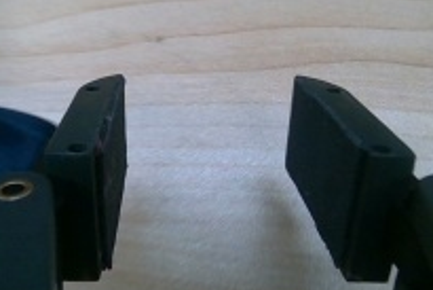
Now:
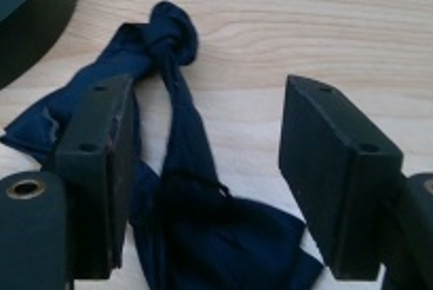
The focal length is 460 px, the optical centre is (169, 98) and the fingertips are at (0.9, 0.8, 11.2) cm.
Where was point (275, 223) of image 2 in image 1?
[9, 127]
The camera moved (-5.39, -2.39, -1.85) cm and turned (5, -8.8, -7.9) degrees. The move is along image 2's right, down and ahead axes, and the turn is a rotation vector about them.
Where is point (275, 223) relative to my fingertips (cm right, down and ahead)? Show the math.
Match in image 1: (9, 127)
Lens distortion: small
Without the rotation = (9, 127) rotated by (-5, 8.8, 7.9) degrees = (79, 149)
Parallax in x = 79 - 275 = -196 px
Pixels from centre = 79 - 169 = -90 px
Depth = (focal length · move right - pixels from centre · move ahead) / parallax = (460 · (-5.39) - (-90) · (-1.85)) / (-196) = (-2479.4 - 166.5) / (-196) = -2645.9 / (-196) = 13.5 cm
Right of the camera = (x - centre x) · depth / focal length = (275 - 169) · 13.5 / 460 = 3.1 cm
Down from the camera = (y - centre y) · depth / focal length = (223 - 98) · 13.5 / 460 = 3.7 cm
From the fingertips = (right, down, depth) - fingertips = (3.1, 3.7, 13.5) - (0.9, 0.8, 11.2) = (2.2, 2.9, 2.3) cm
Between the fingers? no
